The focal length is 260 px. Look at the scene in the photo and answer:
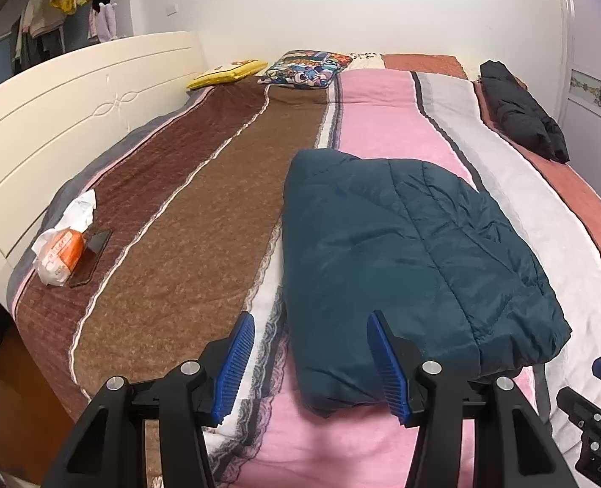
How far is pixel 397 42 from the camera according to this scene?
43.96 inches

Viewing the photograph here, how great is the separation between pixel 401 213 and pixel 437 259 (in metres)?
0.066

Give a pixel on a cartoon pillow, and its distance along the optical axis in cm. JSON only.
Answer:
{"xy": [305, 67], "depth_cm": 104.1}

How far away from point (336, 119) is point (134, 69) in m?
0.969

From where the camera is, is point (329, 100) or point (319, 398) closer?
point (319, 398)

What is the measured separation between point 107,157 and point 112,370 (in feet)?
2.404

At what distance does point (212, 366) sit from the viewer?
0.253ft

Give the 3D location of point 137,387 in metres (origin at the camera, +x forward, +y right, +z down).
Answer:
(0.066, -0.055, 0.047)

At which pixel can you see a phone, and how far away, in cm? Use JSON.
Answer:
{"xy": [92, 259], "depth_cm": 41.5}

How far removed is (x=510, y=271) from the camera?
181mm

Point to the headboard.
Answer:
(58,117)

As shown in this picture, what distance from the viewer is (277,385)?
25.6 cm

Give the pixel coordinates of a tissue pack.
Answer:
(59, 247)

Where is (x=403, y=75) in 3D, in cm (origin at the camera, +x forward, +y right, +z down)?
(99.8, 48.2, -81.5)

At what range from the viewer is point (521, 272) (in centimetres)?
18.0

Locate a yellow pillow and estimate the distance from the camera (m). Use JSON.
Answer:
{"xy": [227, 72], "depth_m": 1.103}

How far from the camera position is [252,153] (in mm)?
658

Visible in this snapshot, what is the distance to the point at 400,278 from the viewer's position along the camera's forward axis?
0.654 feet

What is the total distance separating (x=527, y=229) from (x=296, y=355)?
0.490 meters

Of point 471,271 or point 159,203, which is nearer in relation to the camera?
point 471,271

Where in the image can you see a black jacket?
(521, 112)

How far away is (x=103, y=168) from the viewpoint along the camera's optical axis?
0.624m

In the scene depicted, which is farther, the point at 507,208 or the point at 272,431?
the point at 507,208
